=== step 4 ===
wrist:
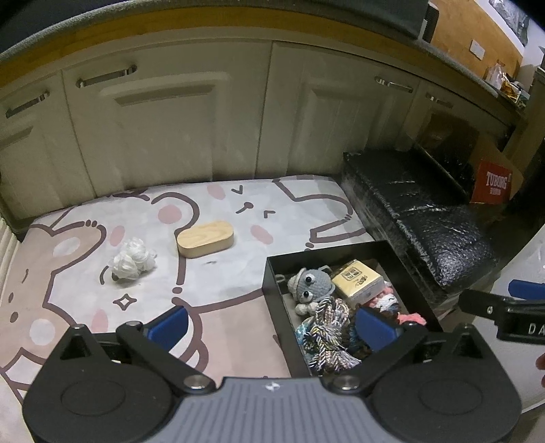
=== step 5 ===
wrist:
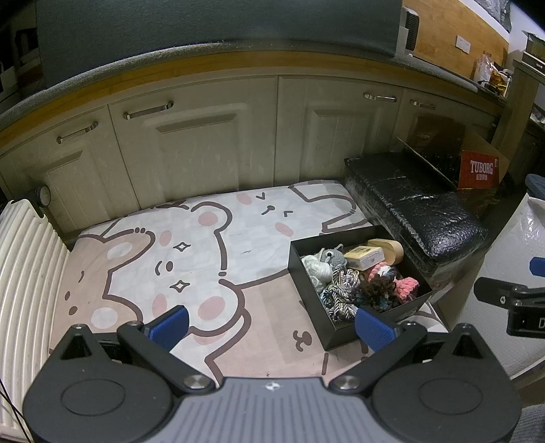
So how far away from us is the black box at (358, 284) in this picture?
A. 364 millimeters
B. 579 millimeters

A.

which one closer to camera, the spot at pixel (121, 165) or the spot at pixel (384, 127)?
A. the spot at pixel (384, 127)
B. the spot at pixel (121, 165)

B.

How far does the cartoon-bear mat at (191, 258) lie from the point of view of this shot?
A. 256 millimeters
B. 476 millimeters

B.

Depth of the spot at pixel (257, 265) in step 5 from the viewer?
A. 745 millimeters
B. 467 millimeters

B.

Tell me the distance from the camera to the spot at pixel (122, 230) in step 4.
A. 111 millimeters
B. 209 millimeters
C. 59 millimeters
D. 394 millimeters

D.

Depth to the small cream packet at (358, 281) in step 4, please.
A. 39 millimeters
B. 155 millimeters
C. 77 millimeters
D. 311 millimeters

D.

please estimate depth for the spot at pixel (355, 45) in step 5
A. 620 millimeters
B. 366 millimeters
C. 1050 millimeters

B.

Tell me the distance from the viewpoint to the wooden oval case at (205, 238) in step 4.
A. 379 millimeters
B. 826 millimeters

A.

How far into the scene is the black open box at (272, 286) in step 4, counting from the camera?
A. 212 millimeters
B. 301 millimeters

B.

